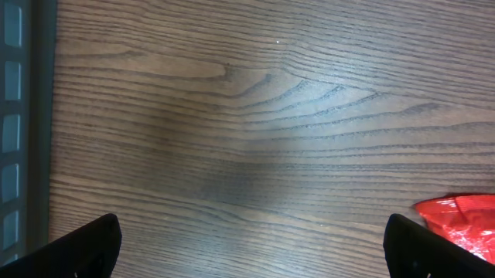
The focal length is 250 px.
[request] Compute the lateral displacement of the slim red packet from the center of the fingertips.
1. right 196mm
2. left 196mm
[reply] 1
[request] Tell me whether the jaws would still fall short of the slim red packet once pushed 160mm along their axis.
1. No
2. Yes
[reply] 1
